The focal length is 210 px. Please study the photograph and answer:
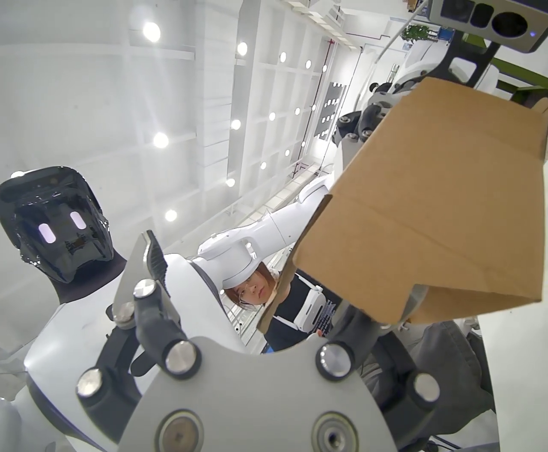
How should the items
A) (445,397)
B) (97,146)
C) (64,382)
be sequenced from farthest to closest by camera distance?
(97,146) → (445,397) → (64,382)

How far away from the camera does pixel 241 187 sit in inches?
231.54

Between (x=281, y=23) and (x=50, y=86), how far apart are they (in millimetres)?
4567

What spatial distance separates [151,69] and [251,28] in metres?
2.20

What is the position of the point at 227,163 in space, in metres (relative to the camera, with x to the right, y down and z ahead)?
(-0.883, -1.406, 5.098)

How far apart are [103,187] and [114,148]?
2.255ft

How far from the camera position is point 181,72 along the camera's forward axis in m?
3.60

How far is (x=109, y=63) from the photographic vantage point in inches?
112.03

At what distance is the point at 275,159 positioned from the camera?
659.1 centimetres

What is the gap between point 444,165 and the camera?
8.4 centimetres

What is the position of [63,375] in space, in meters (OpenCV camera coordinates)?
(-0.245, 0.192, 0.233)

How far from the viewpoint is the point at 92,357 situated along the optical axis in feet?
0.80

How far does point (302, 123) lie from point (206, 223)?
179.69 inches

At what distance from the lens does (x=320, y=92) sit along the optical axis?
6486 mm

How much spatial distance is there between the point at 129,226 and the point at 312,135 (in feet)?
20.13

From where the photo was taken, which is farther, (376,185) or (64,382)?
(64,382)

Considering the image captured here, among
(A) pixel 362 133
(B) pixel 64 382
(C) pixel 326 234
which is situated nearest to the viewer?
(C) pixel 326 234

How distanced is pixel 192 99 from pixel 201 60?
699 millimetres

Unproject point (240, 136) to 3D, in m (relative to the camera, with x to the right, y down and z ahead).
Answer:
(-0.541, -2.034, 4.984)

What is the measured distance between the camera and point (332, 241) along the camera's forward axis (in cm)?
7.2

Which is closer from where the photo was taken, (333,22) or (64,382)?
(64,382)

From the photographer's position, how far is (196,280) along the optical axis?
0.37 m
